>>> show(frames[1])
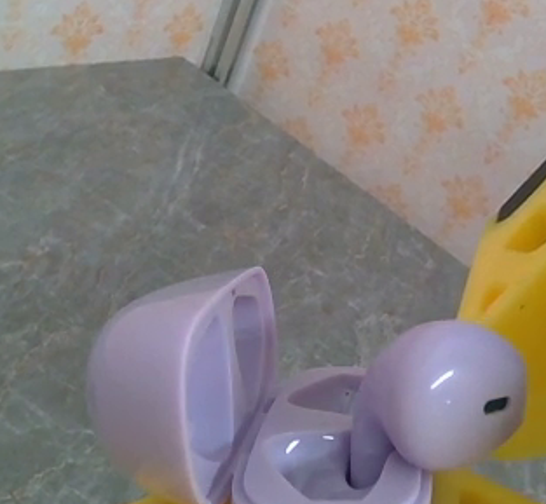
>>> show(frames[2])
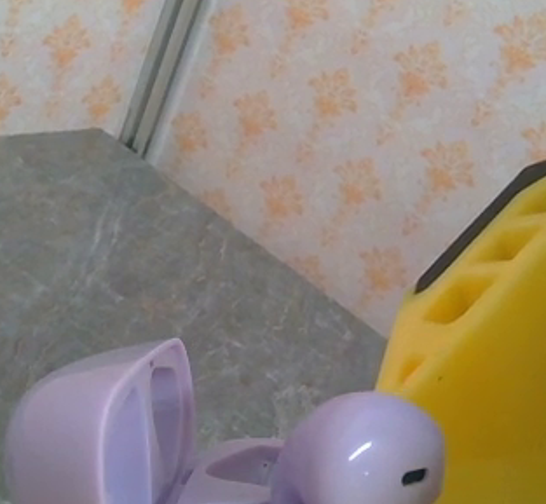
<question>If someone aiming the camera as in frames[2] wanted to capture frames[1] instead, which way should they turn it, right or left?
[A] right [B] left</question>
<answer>[B]</answer>
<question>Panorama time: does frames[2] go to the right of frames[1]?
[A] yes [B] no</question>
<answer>[A]</answer>
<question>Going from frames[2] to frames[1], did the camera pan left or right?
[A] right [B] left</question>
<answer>[B]</answer>
